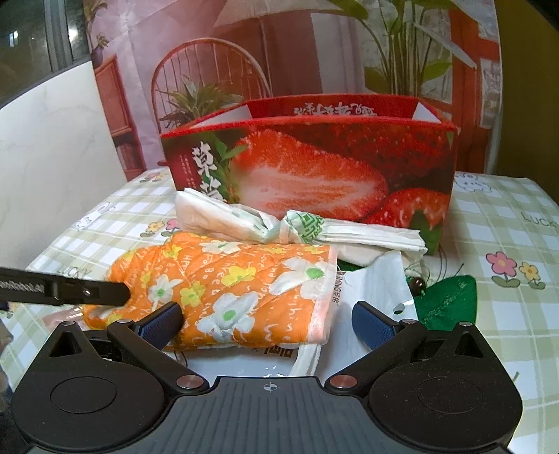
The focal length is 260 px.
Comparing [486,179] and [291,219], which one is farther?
[486,179]

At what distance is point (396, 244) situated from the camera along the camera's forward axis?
20.1 centimetres

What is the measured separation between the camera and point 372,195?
0.218m

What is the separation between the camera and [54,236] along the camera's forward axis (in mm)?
906

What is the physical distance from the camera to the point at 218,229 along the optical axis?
0.241m

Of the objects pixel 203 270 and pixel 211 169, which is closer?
pixel 203 270

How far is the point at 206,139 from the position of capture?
0.822ft

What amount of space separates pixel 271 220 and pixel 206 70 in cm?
51.2

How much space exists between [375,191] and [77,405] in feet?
0.781

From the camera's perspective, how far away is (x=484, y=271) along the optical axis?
192mm

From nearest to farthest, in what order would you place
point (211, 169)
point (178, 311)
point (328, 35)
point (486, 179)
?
1. point (178, 311)
2. point (211, 169)
3. point (486, 179)
4. point (328, 35)

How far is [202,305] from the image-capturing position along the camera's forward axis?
145 millimetres

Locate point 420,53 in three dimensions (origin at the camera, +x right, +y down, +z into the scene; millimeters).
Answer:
(297, -374, 342)

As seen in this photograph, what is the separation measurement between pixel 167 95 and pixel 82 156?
0.600m

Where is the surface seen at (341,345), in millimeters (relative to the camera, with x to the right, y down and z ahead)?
(43, 59, 142)

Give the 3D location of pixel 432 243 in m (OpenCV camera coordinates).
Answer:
(0.159, -0.001, 0.219)

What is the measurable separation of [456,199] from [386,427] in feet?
1.225

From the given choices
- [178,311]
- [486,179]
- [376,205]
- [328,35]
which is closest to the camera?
[178,311]

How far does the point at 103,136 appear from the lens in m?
0.932

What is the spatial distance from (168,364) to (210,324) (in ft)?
0.240

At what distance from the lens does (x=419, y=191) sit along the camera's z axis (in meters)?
0.196

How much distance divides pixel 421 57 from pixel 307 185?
16.62 inches

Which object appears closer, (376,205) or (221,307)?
(221,307)
